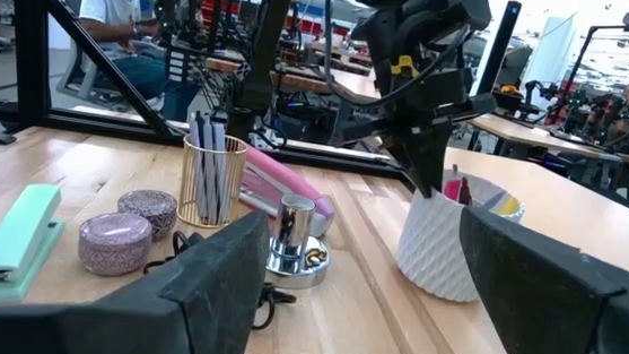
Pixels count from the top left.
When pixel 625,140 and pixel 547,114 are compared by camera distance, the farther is pixel 547,114.
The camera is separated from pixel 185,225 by 46 centimeters.
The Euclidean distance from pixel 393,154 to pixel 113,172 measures 41 centimeters.
